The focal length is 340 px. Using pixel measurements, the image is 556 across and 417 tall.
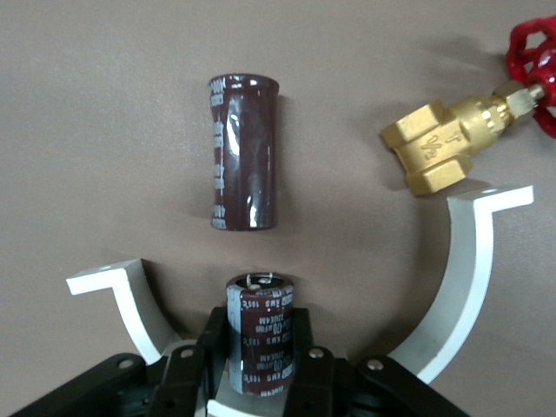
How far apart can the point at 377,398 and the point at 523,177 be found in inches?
5.00

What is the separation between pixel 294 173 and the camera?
0.525 feet

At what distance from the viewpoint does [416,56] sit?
15.4 cm

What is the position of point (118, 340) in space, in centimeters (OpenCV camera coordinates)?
(-8.2, 6.4, 16.8)

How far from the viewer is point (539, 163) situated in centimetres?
15.8

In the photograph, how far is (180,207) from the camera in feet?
0.530

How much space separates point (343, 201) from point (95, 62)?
0.133 meters

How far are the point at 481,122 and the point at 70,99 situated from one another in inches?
7.08

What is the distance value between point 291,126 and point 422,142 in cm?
5.8

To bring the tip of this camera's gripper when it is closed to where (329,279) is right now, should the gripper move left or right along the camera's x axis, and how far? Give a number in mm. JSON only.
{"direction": "right", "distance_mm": 34}

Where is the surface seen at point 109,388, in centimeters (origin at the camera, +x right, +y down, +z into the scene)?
(-5.0, 5.2, 9.8)

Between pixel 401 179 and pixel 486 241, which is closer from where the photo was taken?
pixel 486 241

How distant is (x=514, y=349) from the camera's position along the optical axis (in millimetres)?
168

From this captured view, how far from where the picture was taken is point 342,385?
10.8 centimetres

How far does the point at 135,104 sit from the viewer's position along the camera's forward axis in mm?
157

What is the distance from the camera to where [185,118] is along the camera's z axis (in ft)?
0.516

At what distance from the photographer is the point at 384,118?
157mm

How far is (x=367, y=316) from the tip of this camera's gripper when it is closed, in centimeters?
5.4

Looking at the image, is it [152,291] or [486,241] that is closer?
[486,241]

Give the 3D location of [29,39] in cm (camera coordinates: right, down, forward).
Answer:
(-11.6, -7.9, 15.4)

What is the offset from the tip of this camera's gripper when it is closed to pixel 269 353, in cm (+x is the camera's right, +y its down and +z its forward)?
(0.6, -0.3, -2.3)

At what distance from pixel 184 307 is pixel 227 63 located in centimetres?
11.9

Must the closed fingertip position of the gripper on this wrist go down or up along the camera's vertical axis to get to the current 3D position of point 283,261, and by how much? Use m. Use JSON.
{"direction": "up", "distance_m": 0.039}

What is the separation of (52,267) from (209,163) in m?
0.094

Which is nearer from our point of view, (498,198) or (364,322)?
(498,198)
